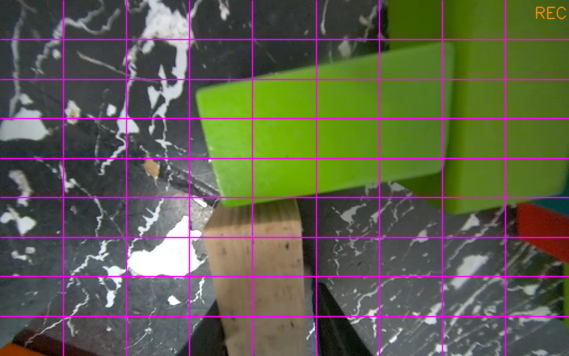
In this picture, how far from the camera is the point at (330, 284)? 0.101 m
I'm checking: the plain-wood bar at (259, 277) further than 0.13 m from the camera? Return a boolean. False
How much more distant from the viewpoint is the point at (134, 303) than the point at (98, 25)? 0.034 m
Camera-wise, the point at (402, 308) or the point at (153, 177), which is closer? The point at (153, 177)
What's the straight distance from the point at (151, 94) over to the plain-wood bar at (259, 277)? 0.073 m
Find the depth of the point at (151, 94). 0.076 m
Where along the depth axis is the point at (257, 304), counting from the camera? 0.063 m
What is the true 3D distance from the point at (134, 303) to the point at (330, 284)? 0.102 m
